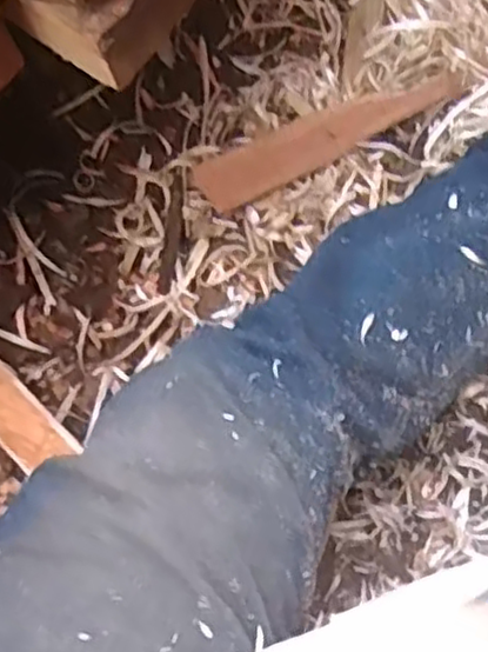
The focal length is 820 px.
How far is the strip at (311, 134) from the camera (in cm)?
66.7
